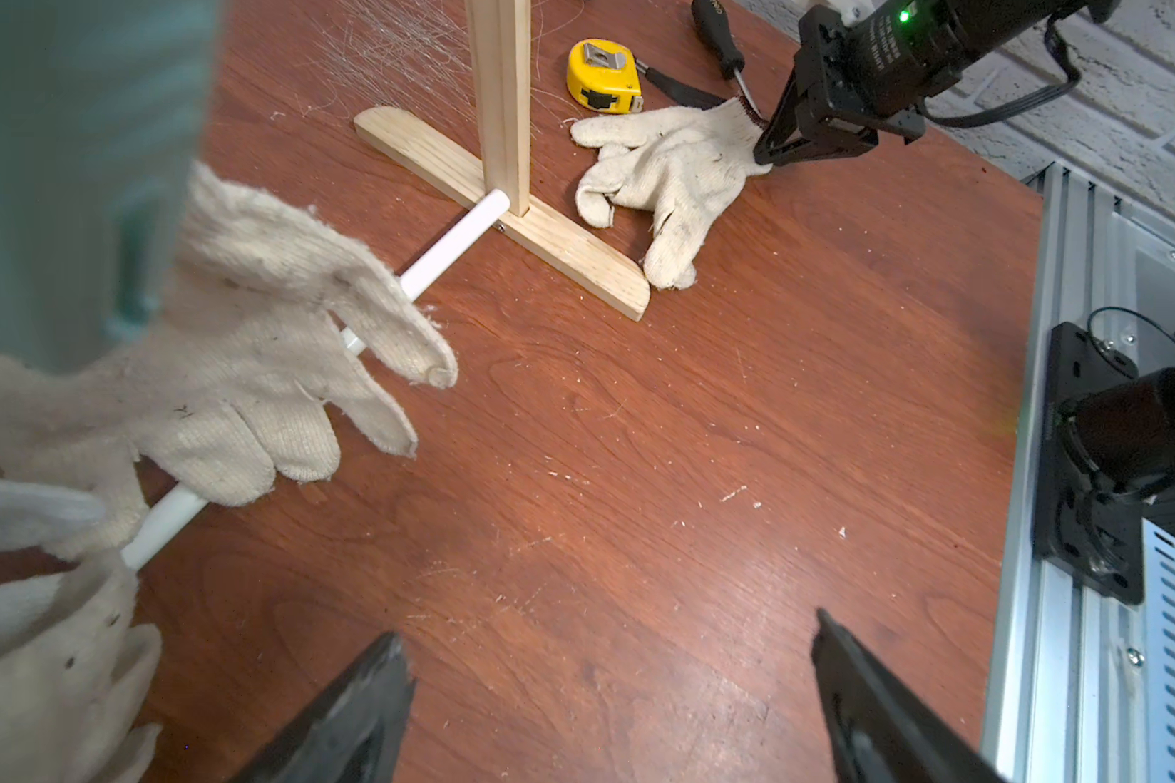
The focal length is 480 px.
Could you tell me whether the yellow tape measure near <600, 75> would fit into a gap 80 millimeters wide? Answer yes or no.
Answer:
yes
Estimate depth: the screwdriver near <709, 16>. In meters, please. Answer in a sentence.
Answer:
The z-distance from the camera to the screwdriver near <709, 16> is 0.438 meters.
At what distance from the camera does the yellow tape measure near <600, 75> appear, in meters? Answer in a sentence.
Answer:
The camera sees the yellow tape measure near <600, 75> at a depth of 0.373 meters.
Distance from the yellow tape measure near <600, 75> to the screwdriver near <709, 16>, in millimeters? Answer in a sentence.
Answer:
The distance of the screwdriver near <709, 16> from the yellow tape measure near <600, 75> is about 148 millimeters.
